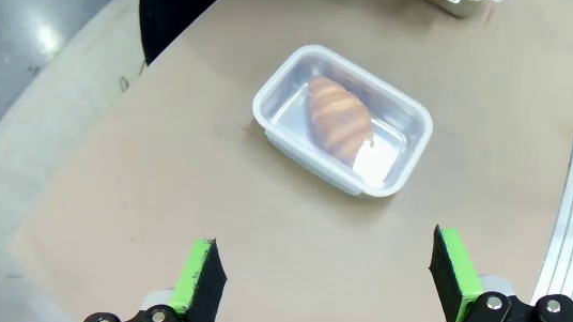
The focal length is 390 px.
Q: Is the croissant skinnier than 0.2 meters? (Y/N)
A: Y
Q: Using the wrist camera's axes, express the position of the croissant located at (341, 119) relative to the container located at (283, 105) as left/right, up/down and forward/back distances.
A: Right by 0.071 meters, down by 0.019 meters, back by 0.044 meters
